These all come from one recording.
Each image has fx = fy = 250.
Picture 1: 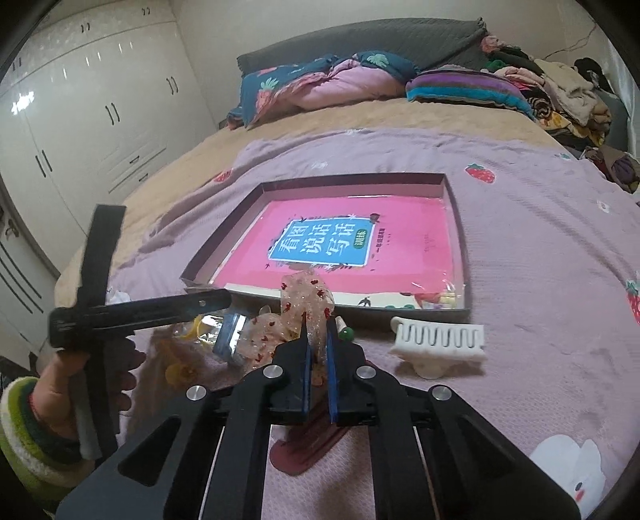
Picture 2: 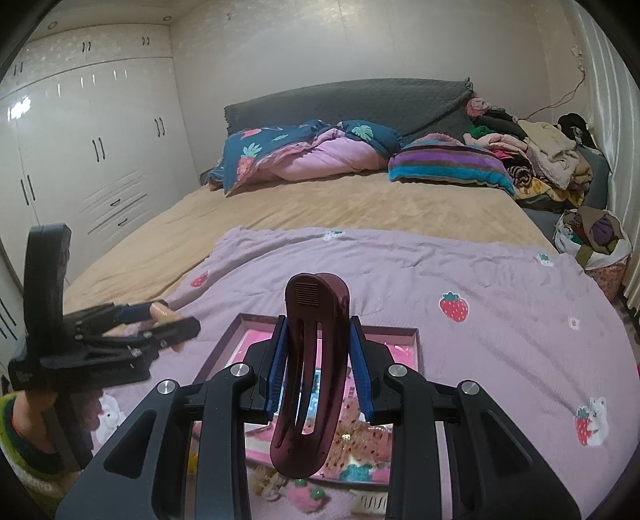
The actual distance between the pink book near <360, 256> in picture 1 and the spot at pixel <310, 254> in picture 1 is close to 2.4 inches.
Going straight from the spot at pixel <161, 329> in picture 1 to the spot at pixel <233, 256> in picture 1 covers 5.7 inches.
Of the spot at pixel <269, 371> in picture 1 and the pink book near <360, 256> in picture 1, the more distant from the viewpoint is the pink book near <360, 256> in picture 1.
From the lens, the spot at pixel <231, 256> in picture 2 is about 24.6 inches away.
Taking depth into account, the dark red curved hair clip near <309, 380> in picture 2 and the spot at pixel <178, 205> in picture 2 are 62.4 inches apart.
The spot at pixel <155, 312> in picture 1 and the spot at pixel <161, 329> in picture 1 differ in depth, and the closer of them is the spot at pixel <155, 312> in picture 1.
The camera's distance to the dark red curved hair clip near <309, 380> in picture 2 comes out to 4.2 inches.
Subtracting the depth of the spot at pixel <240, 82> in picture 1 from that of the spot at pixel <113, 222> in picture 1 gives -71.5 inches.
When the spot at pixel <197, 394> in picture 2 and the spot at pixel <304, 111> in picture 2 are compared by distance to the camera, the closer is the spot at pixel <197, 394> in picture 2.
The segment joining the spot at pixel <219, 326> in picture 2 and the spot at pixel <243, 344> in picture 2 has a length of 2.7 inches.
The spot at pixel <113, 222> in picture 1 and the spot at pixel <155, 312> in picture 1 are 3.1 inches apart.
